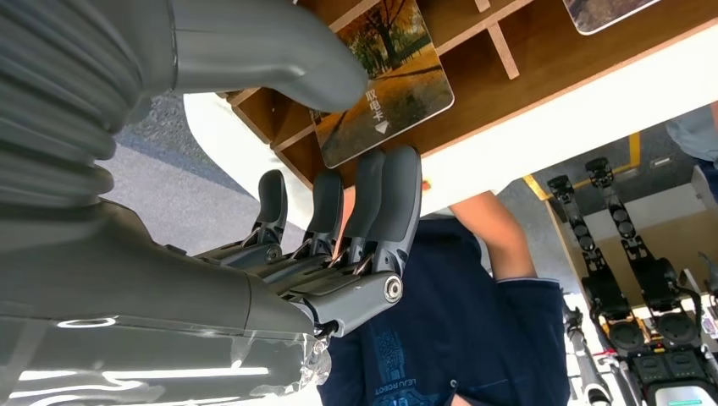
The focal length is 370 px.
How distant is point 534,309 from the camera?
70.4 centimetres

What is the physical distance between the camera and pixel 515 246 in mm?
742

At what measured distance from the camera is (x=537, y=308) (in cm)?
70.4

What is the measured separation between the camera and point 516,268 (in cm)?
74.1
